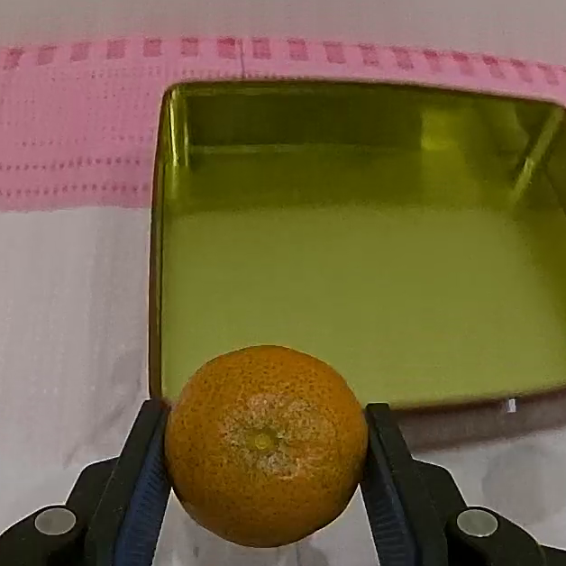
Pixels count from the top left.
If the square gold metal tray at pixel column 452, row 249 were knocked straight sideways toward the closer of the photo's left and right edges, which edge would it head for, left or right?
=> Right
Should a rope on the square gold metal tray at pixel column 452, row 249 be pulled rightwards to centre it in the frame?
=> No
